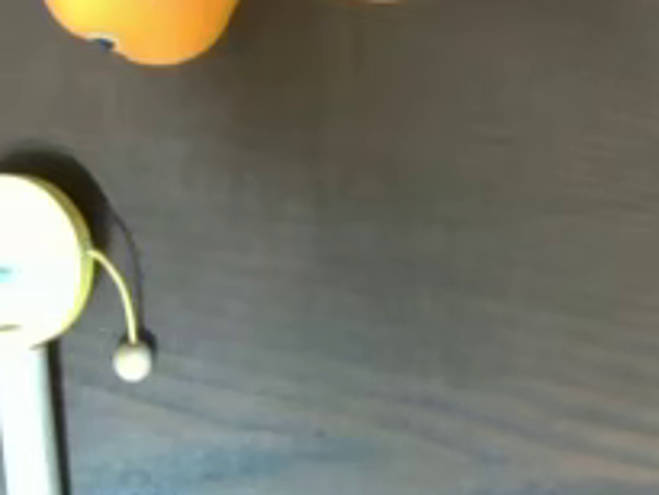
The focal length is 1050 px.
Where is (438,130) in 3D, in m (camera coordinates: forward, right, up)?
(0.328, 0.035, 0.037)

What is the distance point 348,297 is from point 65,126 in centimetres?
10.1

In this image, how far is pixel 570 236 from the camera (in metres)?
0.329

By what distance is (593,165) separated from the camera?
330 mm

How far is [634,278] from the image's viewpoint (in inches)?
12.98

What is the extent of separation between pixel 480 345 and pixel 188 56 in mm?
125

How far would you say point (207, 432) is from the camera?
1.057 feet

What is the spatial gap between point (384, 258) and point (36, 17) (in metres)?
0.131

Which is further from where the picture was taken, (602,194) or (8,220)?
(602,194)

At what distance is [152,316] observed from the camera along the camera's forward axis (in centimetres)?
32.2

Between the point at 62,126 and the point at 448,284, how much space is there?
5.06 inches

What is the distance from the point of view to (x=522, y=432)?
327mm

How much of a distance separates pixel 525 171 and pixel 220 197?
3.78 inches

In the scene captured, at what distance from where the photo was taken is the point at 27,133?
321 millimetres

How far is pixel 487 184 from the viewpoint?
0.328 m

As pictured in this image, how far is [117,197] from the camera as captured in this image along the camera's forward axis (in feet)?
1.057

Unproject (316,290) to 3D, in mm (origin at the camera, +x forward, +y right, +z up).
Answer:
(325, -4, -13)

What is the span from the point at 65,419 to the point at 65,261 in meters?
0.052

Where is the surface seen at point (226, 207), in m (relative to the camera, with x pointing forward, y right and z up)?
(0.324, -0.031, 0.013)
